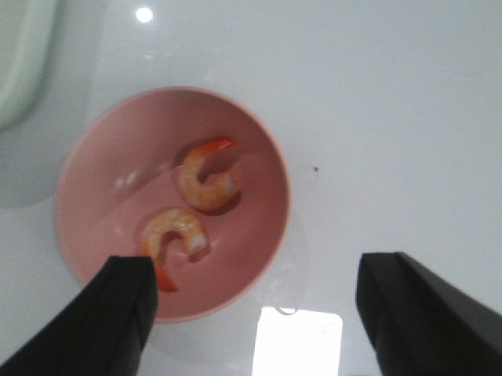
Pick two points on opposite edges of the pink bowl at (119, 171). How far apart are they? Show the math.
Physical size ≈ 13.1 cm
Edge pixels: (73, 149), (275, 251)
Size in pixels = √((275 - 73)² + (251 - 149)²) = 226 px
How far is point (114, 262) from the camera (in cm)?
9.7
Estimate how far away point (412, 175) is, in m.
0.289
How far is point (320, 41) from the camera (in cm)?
30.2
